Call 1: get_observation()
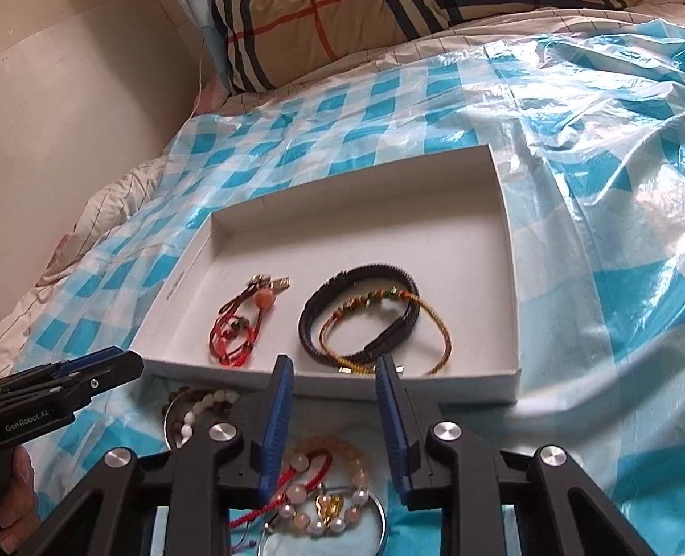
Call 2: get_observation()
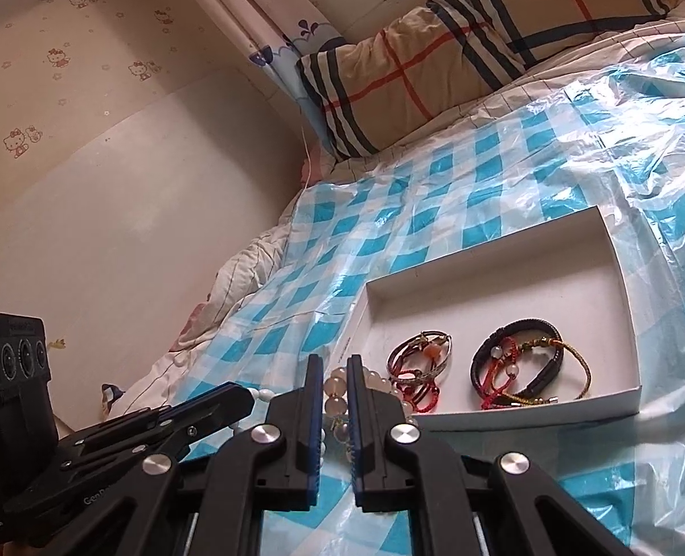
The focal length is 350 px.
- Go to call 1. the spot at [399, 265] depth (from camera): 243 millimetres
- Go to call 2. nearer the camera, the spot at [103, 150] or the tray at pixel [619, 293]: the tray at pixel [619, 293]
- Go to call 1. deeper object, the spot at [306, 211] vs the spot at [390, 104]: the spot at [390, 104]
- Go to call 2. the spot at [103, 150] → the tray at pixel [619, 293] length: 1185 millimetres
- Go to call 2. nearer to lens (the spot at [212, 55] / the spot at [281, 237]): the spot at [281, 237]
